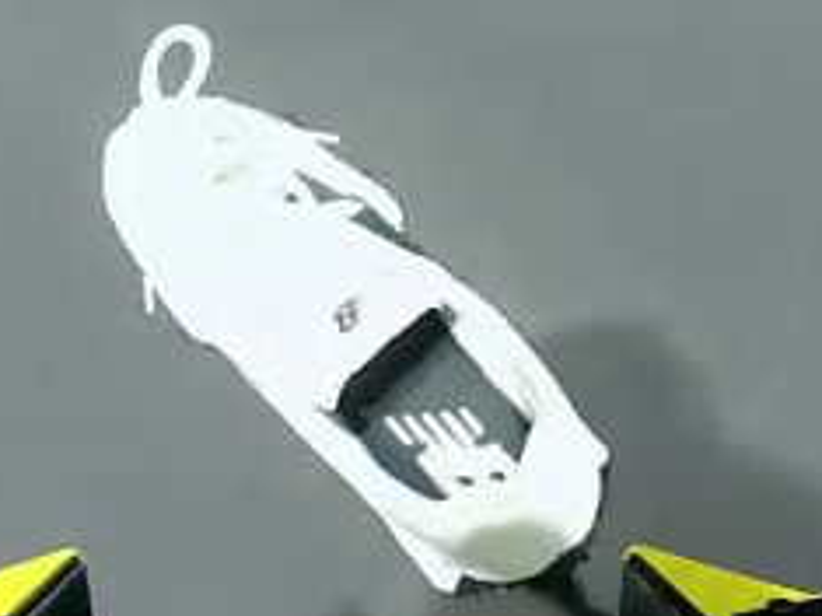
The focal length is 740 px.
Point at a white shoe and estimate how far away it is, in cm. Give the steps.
Position in the image: (264, 243)
Edge pixels: (266, 398), (411, 247)
Apparent size = √((411 − 266)² + (398 − 247)²) = 209 px
Physical size ≈ 7.4 cm
Depth = focal length × physical size / apparent size = 740 × 7.4 / 209 = 26.2 cm
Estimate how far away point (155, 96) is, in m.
0.418
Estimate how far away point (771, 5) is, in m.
0.350
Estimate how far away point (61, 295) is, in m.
0.404
